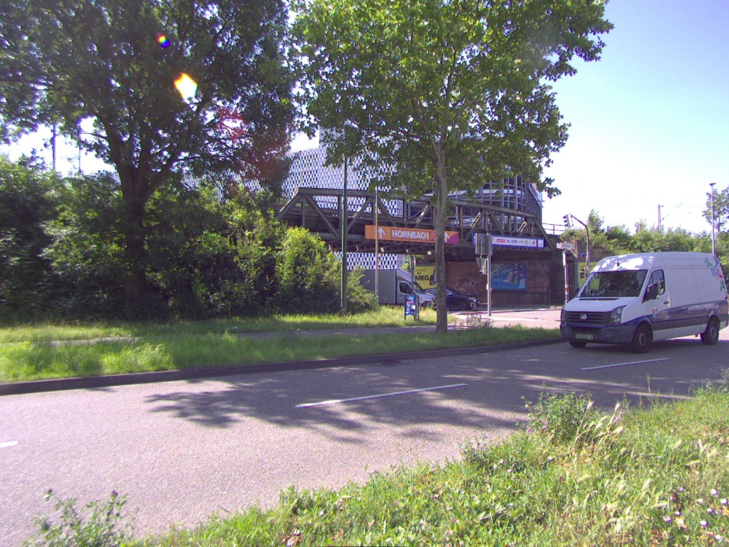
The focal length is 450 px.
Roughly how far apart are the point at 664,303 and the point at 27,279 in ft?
75.0

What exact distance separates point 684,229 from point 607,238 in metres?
13.7

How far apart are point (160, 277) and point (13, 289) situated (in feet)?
16.9

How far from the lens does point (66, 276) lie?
54.1 ft

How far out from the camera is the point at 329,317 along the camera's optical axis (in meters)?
19.7

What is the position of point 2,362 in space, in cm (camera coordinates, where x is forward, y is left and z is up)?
(750, 607, -144)

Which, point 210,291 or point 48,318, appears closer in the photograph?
point 48,318

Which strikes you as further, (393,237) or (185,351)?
(393,237)

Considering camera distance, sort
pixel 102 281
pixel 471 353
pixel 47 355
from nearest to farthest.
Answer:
1. pixel 47 355
2. pixel 471 353
3. pixel 102 281

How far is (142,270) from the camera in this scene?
19.4 m

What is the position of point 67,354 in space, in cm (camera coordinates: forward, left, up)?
(818, 543, -143)

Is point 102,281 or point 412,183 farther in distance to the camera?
point 102,281

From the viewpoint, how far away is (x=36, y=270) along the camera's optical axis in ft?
59.4

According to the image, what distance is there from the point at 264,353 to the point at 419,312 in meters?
13.0

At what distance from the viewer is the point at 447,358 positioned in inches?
399

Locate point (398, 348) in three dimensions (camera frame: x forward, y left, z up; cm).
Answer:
(1071, -82, -172)

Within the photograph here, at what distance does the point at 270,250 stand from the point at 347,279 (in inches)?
185

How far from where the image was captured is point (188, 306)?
771 inches

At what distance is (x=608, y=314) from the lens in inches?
466

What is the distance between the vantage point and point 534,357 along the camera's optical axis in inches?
397

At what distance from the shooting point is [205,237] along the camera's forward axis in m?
22.5

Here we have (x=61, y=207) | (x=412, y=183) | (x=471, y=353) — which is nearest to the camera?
(x=471, y=353)

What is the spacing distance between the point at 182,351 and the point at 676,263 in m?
13.1
